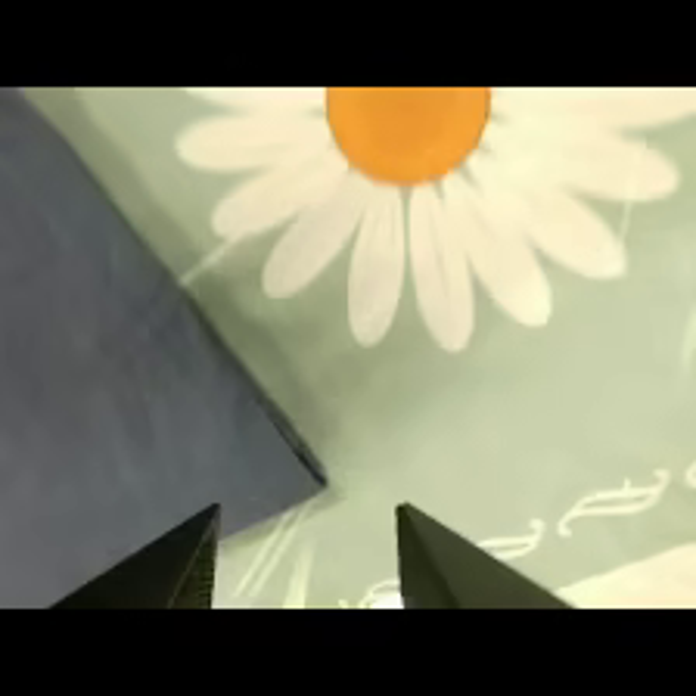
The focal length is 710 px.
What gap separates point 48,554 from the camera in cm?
28.8

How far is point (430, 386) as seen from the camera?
0.210 metres

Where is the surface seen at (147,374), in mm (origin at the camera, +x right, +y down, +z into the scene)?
(-52, -4, 239)

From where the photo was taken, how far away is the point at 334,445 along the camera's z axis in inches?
8.99

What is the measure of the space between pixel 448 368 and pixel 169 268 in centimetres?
9.1

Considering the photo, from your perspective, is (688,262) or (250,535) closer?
(688,262)

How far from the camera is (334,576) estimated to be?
250 mm

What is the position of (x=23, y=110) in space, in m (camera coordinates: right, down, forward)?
(-0.084, -0.083, 0.214)

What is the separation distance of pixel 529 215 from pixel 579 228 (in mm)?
13

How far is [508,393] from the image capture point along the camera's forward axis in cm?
20.3

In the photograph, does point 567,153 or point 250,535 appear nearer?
point 567,153

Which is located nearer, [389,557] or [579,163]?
[579,163]

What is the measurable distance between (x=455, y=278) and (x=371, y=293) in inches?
0.95

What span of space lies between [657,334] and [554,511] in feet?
0.200

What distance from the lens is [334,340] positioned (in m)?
0.214

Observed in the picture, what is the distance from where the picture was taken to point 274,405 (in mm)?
229

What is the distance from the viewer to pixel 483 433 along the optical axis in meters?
0.211

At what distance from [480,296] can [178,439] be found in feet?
0.371

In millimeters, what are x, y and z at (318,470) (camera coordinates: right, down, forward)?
(5, 28, 234)

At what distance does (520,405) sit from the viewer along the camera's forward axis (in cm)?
20.4

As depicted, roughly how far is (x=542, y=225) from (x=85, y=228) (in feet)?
0.447
